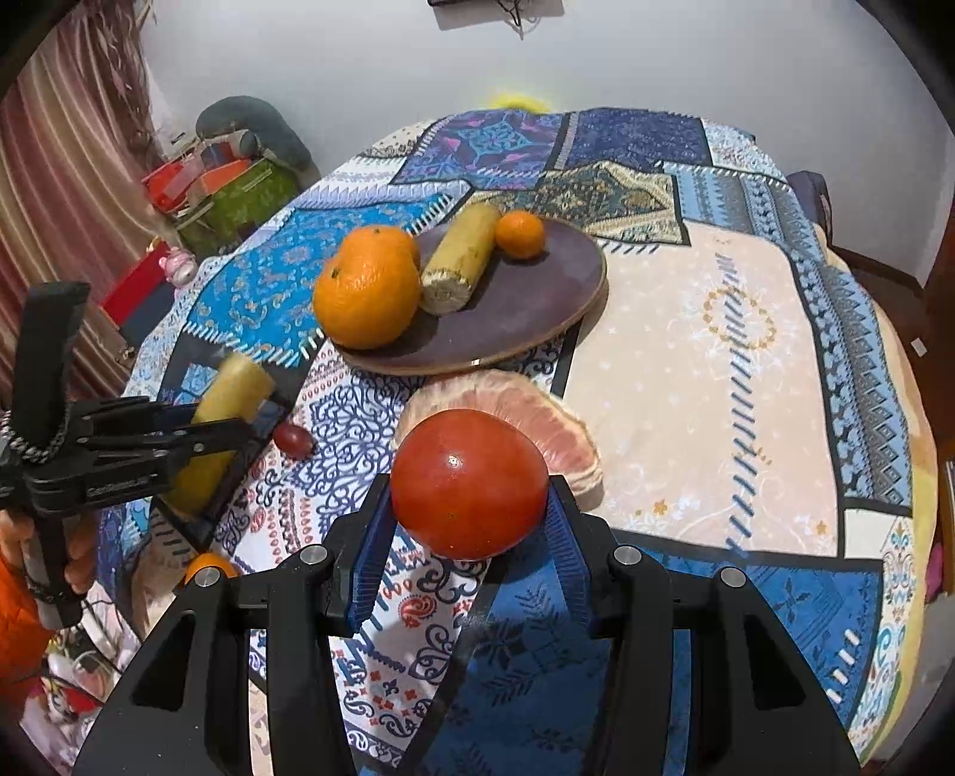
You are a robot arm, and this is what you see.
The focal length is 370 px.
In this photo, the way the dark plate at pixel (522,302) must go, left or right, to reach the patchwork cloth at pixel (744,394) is right.
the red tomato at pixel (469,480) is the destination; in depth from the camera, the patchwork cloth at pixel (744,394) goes closer
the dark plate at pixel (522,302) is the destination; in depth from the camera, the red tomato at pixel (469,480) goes farther
